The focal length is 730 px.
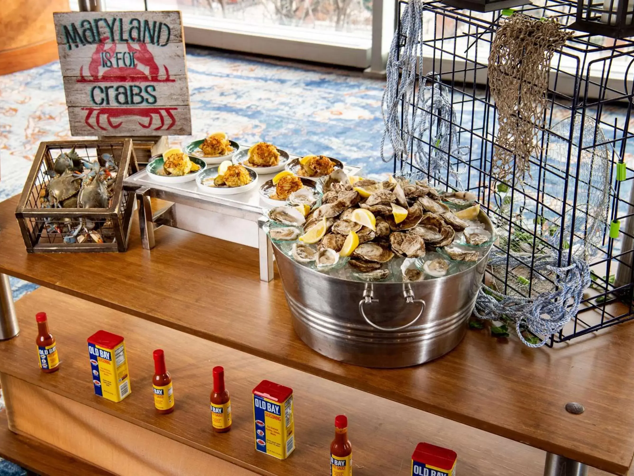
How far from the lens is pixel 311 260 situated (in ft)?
4.03

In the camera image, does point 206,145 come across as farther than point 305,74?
No

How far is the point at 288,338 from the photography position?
141 centimetres

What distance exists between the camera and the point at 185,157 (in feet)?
5.60

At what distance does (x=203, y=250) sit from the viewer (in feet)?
5.75

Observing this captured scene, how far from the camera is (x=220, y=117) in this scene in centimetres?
459

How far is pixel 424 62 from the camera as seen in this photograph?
16.1 feet

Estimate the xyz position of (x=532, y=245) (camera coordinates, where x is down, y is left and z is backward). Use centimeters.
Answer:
(1, -45, -155)

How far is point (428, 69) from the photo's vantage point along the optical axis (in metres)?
5.03

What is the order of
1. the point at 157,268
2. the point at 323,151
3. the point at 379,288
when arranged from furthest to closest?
the point at 323,151, the point at 157,268, the point at 379,288

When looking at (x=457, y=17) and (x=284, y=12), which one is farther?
(x=284, y=12)

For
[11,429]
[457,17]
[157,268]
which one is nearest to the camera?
[457,17]

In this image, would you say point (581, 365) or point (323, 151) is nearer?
point (581, 365)

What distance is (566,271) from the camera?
1.32 metres

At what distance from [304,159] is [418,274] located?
0.60 metres

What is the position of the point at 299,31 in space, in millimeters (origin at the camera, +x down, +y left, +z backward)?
(-1632, 138, -5799)

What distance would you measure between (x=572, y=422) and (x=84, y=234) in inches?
45.6

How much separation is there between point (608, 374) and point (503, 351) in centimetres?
18

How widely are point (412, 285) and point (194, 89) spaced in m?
4.28

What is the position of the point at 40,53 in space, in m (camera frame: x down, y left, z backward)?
(-1.48, 2.23, -5.86)

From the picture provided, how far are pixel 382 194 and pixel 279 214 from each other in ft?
0.65

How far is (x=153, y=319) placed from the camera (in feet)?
4.89

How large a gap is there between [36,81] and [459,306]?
16.4ft
